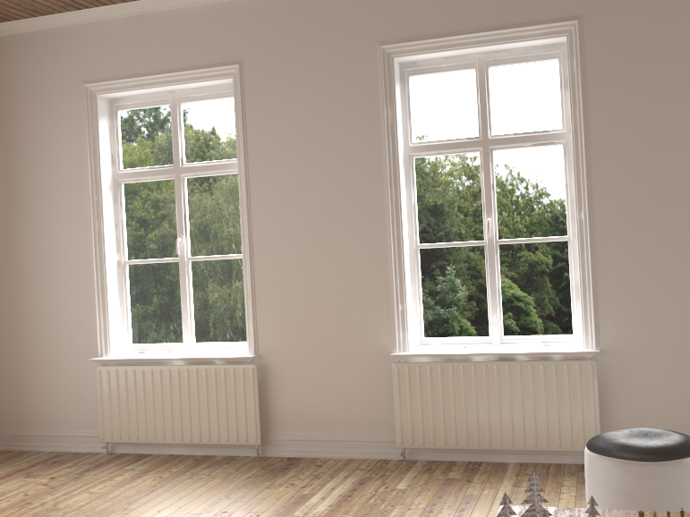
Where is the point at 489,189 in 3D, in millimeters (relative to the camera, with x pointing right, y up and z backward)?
(908, 434, -4937)

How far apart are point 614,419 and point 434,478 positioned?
1105 mm

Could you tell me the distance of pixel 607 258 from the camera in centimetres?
456

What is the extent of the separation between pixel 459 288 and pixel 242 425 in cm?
167

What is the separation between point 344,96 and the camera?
16.5 feet

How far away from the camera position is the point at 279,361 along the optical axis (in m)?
5.22

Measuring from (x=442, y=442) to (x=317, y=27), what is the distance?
2726mm

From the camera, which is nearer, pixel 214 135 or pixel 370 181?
pixel 370 181

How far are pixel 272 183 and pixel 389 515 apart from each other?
7.50ft

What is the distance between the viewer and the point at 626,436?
3.52 metres

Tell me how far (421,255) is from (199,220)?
1621mm

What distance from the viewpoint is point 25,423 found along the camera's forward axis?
5.86 metres

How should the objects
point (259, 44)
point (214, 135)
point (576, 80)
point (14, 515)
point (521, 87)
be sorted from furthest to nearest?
point (214, 135) > point (259, 44) > point (521, 87) > point (576, 80) > point (14, 515)

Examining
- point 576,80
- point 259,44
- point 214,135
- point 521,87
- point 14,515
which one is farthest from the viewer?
point 214,135

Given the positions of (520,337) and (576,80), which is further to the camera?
(520,337)

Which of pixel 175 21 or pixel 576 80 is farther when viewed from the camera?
pixel 175 21

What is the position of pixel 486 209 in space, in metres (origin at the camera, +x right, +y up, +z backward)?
(0.89, 0.31, -4.95)

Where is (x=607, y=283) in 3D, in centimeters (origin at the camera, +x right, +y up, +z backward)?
(152, -15, -456)

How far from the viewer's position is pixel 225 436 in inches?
208

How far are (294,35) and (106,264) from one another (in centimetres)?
208

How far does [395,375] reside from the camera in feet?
16.1

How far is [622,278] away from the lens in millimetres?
4536

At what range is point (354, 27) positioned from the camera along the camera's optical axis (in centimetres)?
501
